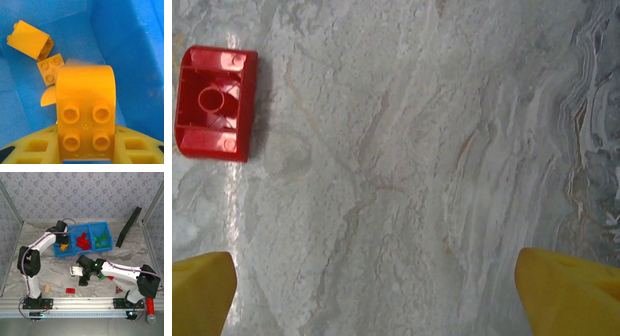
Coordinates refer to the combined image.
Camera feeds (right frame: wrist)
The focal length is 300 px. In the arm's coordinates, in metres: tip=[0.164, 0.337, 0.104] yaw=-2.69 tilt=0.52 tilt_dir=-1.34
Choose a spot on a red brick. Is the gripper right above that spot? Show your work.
Red brick: at (215, 103)
Where the gripper would land: (357, 219)
Error right in the image ≈ -0.075 m
Error up in the image ≈ 0.065 m
Image right, in the arm's axes = (cos(yaw), sin(yaw)) = (cos(-2.69), sin(-2.69)) = (-0.900, -0.436)
Image up, in the arm's axes = (-sin(yaw), cos(yaw)) = (0.436, -0.900)
Move = error right × image right + error up × image up = -0.075 × (-0.900, -0.436) + 0.065 × (0.436, -0.900) = (0.096, -0.026) m
Target = tip + move = (0.164, 0.337) + (0.096, -0.026) = (0.260, 0.311) m
Distance to move = √(0.096² + (-0.026)²) = 0.099 m
Lined up (within 0.02 m)? 0.099 ≥ 0.02, so no
